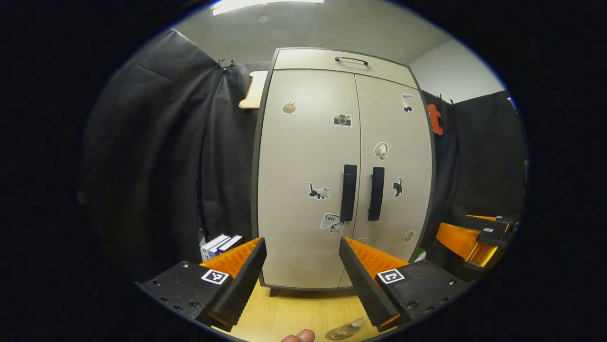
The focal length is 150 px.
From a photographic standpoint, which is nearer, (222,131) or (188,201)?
(188,201)

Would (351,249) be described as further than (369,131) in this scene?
No

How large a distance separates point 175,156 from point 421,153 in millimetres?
922

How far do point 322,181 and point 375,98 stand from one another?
29.9cm

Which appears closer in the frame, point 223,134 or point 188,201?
point 188,201

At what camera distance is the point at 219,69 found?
63.6cm

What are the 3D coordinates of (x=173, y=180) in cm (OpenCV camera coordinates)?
(-58.7, 3.7, 50.2)

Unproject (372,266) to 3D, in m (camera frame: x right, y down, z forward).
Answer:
(0.051, 0.077, 0.082)

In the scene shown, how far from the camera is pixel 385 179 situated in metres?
0.333

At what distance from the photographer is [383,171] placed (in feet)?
1.024

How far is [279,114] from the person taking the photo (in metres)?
0.346

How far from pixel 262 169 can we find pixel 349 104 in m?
0.286

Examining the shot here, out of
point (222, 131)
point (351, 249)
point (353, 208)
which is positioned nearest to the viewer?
point (351, 249)

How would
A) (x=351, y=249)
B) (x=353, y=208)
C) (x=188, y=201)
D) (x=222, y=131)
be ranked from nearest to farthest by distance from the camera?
(x=351, y=249)
(x=353, y=208)
(x=188, y=201)
(x=222, y=131)

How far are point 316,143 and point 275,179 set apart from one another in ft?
0.437

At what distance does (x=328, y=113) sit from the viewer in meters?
0.342

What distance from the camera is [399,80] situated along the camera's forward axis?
327 mm

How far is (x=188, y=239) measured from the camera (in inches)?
21.74

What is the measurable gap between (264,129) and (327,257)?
1.337 feet

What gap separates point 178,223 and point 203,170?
1.125 ft

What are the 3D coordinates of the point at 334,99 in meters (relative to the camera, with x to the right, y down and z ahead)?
(0.080, -0.213, 0.341)

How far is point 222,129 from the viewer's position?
694 millimetres

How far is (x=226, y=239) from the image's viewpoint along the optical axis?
0.502 meters
